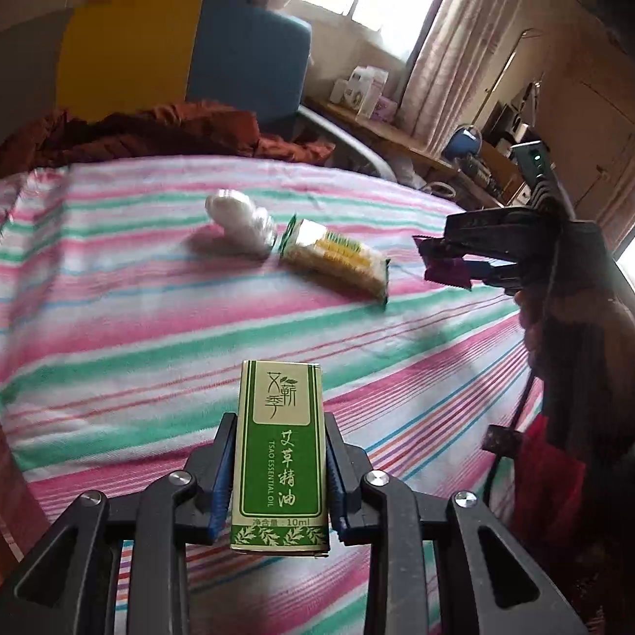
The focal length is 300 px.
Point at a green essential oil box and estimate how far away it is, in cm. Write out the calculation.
Position in the image: (281, 454)
Opposite edges: (234, 457), (326, 457)
Span in pixels = 326 − 234 = 92 px
True span ≈ 2.9 cm
Depth = focal length × true span / span in pixels = 300 × 2.9 / 92 = 9.5 cm
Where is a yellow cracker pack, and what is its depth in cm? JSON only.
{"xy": [335, 256], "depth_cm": 25.9}
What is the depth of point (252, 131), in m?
0.467
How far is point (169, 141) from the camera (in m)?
0.387
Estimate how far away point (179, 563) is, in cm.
5.0
